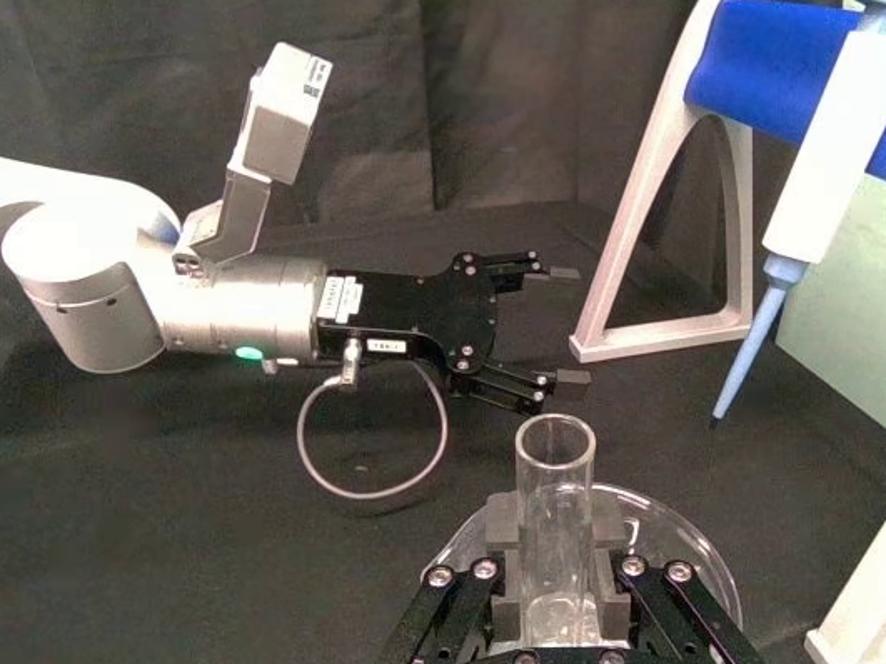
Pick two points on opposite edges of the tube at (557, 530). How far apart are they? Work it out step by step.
Real span ≈ 1.5 cm
Opposite edges: (519, 530), (591, 530)
Apparent span = 591 − 519 = 72 px
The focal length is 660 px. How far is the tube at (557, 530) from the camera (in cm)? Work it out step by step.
Depth = focal length × real span ÷ apparent span = 660 × 1.5 ÷ 72 = 13.8 cm
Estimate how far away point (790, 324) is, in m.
0.96
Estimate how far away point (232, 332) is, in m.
0.34
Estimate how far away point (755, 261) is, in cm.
84.3
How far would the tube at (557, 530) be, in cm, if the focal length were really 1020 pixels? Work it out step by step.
Depth = focal length × real span ÷ apparent span = 1020 × 1.5 ÷ 72 = 21.2 cm
